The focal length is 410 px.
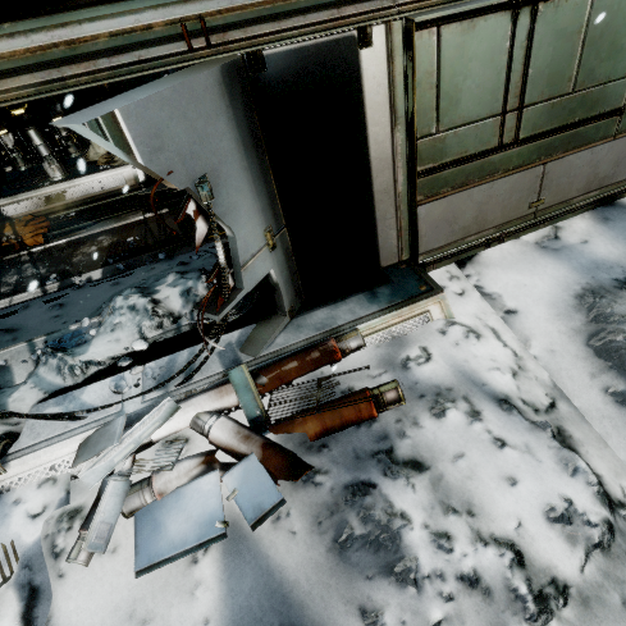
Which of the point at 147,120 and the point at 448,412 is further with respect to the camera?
the point at 448,412

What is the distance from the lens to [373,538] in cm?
307

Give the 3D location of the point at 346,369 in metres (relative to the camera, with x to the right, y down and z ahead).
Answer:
(0.38, 0.60, 4.50)

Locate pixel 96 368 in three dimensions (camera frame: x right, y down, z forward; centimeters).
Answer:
(-240, 59, 485)

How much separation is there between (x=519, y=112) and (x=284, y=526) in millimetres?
4743

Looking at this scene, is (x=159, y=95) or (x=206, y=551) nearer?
(x=159, y=95)

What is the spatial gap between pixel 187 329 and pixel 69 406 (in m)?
1.38

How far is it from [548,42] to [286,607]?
18.3ft

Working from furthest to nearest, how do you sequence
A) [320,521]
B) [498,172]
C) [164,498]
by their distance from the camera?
[498,172] → [164,498] → [320,521]

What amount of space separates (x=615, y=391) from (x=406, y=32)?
4041mm

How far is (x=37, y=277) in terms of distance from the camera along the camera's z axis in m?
7.43

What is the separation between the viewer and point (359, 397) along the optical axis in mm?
3865

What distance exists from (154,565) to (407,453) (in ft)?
7.15

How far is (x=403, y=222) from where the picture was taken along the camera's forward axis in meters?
4.86

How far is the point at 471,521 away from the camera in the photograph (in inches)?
116

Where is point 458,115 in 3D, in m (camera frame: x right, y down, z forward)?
(1.53, -2.06, 4.03)

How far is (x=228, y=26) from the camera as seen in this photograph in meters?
3.34

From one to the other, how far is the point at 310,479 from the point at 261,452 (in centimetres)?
48

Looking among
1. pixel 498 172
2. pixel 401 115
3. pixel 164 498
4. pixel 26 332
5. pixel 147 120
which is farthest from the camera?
pixel 26 332

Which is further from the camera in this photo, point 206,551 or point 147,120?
point 206,551

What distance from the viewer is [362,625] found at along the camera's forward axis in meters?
2.90

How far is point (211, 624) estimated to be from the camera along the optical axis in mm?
3262

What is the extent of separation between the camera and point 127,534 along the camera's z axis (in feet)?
12.6
